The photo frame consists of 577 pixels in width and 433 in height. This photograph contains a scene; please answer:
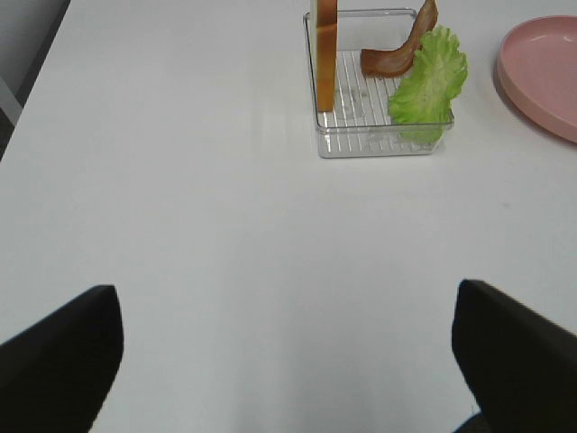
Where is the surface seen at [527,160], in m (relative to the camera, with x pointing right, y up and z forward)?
(0.250, 0.038, 0.466)

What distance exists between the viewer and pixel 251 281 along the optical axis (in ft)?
1.266

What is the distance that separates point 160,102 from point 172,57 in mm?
80

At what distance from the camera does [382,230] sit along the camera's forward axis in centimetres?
41.7

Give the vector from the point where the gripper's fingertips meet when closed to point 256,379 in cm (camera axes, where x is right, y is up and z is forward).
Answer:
(-2.3, -10.7, 22.0)

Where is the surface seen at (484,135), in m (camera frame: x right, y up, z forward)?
(0.215, 0.066, 0.486)

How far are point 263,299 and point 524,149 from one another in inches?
12.53

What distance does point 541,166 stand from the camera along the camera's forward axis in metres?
0.461

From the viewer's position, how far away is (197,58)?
21.89 inches

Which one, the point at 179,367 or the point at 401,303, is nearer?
the point at 179,367

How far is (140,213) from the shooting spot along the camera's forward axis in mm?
425

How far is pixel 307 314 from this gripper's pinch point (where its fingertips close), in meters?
0.258

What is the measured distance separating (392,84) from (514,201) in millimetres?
193

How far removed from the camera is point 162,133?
0.485 metres

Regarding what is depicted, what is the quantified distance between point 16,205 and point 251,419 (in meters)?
0.299

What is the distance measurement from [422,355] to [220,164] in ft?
0.852

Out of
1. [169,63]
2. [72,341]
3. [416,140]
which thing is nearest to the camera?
[72,341]

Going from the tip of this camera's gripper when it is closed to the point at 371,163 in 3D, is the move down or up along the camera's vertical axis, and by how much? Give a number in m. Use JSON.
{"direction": "up", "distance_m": 0.066}

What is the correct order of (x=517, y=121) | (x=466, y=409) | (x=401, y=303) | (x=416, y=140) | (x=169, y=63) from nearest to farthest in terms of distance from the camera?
(x=466, y=409)
(x=401, y=303)
(x=416, y=140)
(x=517, y=121)
(x=169, y=63)

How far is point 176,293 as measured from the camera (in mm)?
379

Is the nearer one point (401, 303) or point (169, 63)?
point (401, 303)

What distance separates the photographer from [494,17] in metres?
0.607

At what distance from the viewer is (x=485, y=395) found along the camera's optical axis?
0.347 feet

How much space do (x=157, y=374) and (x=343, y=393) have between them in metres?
0.142

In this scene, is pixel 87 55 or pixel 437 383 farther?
pixel 87 55

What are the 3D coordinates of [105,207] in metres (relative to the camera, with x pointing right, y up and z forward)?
(-0.175, -0.010, 0.430)

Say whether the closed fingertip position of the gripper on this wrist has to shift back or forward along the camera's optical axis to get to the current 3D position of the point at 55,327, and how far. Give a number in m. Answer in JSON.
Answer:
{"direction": "back", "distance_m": 0.028}
